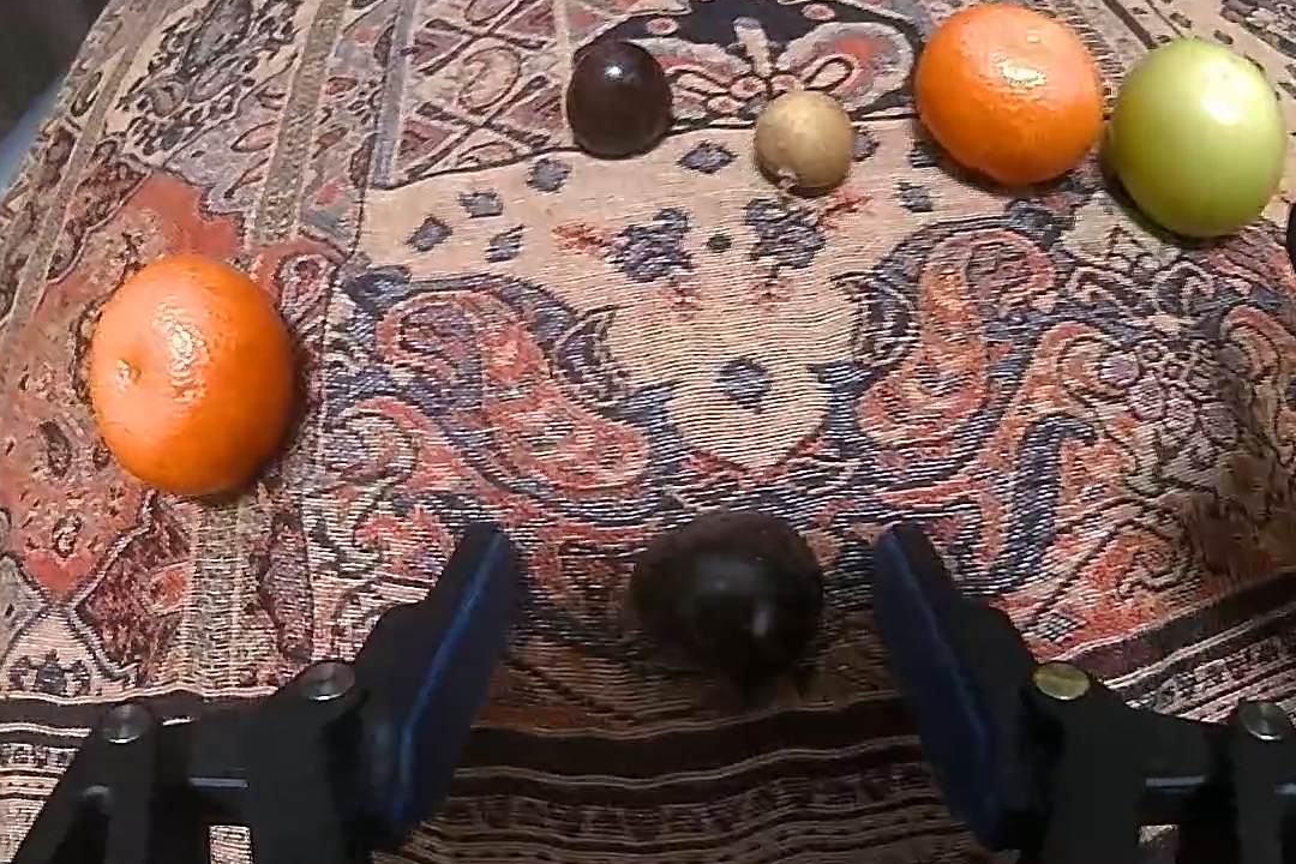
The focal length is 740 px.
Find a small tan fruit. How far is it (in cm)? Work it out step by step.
Location: (804, 142)
Edges: (804, 90), (804, 195)
Apparent size = 195 − 90 = 105 px
Actual size ≈ 2.4 cm
Depth = focal length × actual size / apparent size = 740 × 2.4 / 105 = 16.9 cm
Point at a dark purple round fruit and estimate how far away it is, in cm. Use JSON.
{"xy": [729, 598], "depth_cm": 10.4}
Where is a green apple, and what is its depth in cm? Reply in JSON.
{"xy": [1197, 136], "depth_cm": 13.4}
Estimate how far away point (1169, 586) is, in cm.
11.4
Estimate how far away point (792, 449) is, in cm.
13.5
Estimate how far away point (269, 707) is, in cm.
6.5
